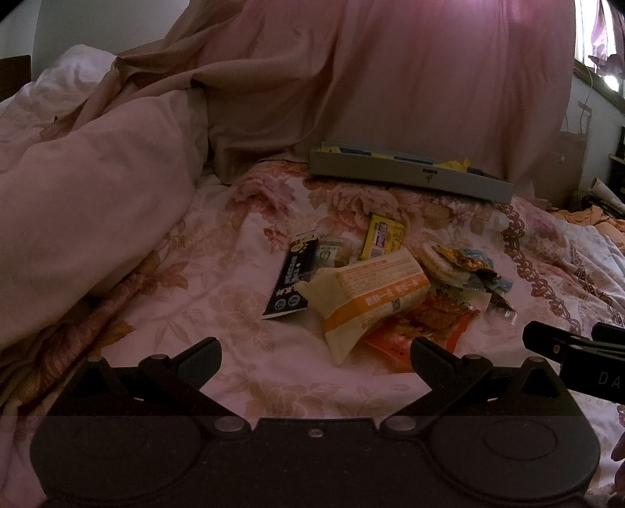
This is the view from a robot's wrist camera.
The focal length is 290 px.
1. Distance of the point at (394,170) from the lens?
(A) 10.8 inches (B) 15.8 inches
B
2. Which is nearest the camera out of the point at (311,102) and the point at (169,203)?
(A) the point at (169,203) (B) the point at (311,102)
A
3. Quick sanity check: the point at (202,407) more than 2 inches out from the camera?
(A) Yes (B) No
A
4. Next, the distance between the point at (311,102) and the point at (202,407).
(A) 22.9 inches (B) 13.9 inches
A
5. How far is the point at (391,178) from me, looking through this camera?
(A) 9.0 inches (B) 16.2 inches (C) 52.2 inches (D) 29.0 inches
B
